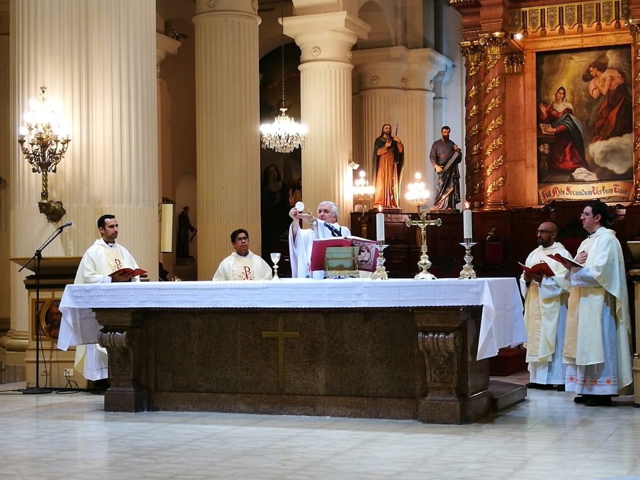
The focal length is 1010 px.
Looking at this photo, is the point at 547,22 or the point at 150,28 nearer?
the point at 150,28

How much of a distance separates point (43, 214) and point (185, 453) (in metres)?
4.53

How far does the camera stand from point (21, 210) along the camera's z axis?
10323mm

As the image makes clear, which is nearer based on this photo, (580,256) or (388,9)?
(580,256)

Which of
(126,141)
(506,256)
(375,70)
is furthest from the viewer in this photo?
(375,70)

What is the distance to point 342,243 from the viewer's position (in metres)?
8.45

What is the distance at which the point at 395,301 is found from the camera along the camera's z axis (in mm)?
7622

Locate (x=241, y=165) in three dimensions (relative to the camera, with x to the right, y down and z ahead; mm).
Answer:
(-1180, -1125, 15155)

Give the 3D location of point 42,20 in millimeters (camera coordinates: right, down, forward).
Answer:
(-2817, -2234, 10247)

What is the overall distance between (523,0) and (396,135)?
452 centimetres

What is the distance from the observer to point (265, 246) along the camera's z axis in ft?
79.0

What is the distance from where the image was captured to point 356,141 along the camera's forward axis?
23.0 meters

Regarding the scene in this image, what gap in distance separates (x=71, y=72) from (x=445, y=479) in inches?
252

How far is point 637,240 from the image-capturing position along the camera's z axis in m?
17.2

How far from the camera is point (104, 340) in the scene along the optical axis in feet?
28.1

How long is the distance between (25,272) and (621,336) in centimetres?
633

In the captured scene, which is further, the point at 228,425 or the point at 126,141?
the point at 126,141

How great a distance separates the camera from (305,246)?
9.56 meters

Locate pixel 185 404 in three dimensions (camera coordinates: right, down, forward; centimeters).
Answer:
(-113, 139, 852)

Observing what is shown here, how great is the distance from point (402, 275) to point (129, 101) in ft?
33.0

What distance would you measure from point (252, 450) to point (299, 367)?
1.65 metres

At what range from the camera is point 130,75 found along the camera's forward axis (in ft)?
33.7

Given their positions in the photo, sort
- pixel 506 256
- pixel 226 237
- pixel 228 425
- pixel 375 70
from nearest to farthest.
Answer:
pixel 228 425 → pixel 226 237 → pixel 506 256 → pixel 375 70
